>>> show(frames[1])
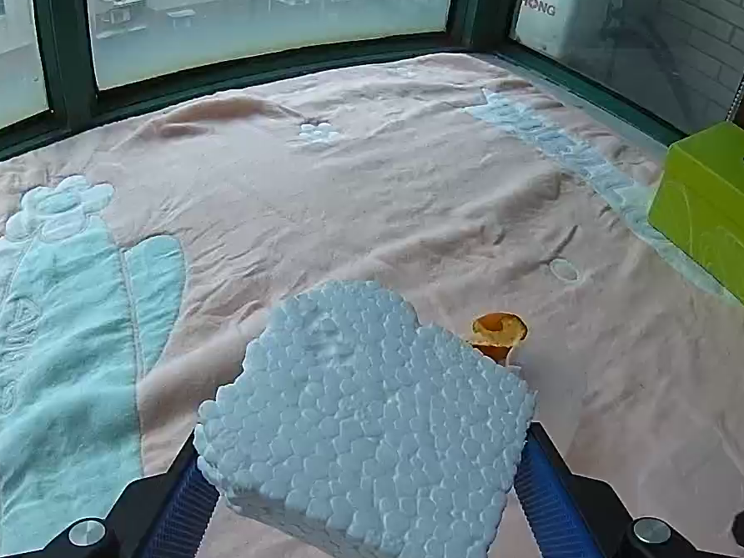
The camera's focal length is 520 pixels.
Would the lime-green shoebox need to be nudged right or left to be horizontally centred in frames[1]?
Left.

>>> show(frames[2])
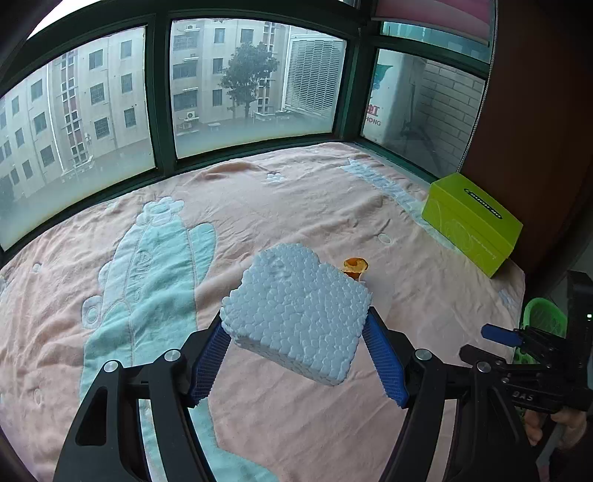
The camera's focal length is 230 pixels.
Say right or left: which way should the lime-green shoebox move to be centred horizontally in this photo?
Left.

